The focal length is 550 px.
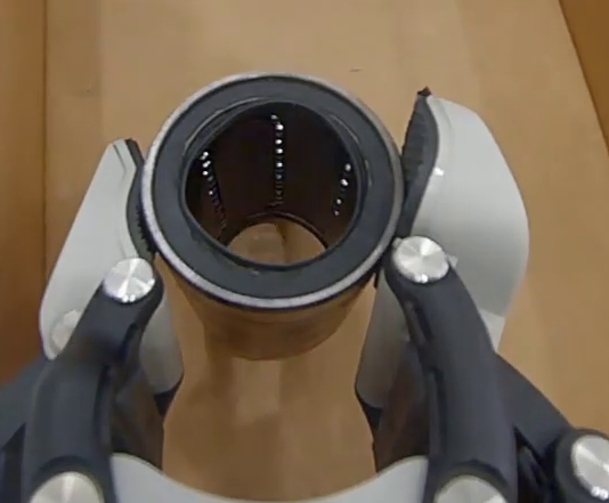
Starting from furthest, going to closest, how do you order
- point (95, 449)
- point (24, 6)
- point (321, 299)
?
point (24, 6), point (321, 299), point (95, 449)

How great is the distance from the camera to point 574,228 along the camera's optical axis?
19.3 centimetres

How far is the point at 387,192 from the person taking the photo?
10.6 cm

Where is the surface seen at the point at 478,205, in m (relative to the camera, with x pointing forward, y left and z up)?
(0.101, -0.032, 0.008)

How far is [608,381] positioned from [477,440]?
143 mm

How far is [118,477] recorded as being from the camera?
67mm

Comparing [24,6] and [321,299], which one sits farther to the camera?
[24,6]

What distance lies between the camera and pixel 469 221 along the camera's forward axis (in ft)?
0.332

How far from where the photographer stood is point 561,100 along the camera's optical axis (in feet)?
0.654

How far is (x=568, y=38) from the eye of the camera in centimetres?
20.3

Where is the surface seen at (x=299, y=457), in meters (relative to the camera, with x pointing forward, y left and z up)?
(0.174, 0.002, -0.060)

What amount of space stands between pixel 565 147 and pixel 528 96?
0.023 meters

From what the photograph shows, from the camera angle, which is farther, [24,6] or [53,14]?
[53,14]

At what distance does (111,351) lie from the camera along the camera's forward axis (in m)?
0.080

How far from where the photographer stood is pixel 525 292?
188 millimetres

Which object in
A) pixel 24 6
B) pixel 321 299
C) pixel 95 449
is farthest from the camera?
pixel 24 6

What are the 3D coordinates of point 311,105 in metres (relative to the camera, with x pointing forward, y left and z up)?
(0.110, -0.001, 0.030)

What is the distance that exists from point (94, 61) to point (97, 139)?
0.029 meters

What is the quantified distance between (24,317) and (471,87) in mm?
165

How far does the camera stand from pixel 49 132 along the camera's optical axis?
0.176m

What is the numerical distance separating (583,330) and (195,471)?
13.1 centimetres

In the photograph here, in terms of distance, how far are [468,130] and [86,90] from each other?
133 millimetres
